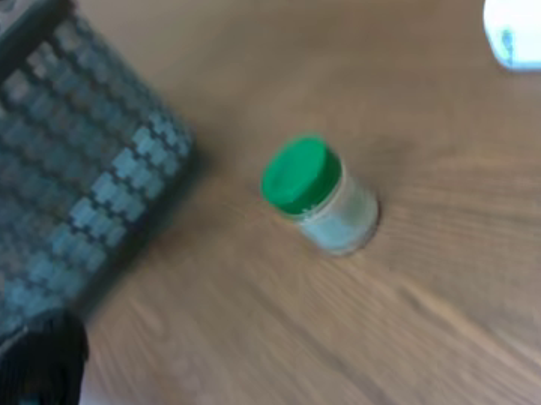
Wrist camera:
Q: Give the horizontal offset in the image from the fingertips to the green-lidded jar. Use mm.
A: 17 millimetres left
Q: How much farther forward along the tool axis is the green-lidded jar than the fingertips?
Options: 145 millimetres | 249 millimetres | 428 millimetres | 735 millimetres
A: 249 millimetres
